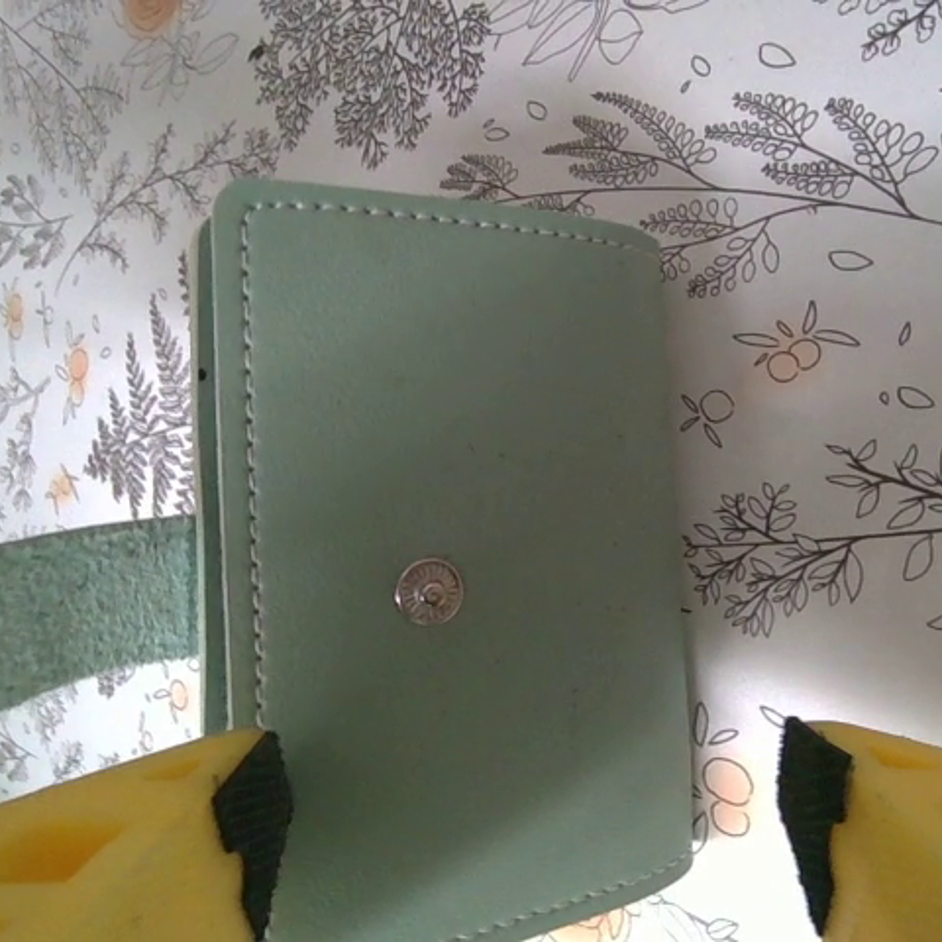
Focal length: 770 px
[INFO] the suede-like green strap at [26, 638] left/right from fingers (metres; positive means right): -0.064
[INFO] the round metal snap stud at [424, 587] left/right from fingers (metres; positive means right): -0.014
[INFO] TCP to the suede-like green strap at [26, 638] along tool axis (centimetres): 0.9
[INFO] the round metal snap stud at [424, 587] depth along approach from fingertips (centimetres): 1.7
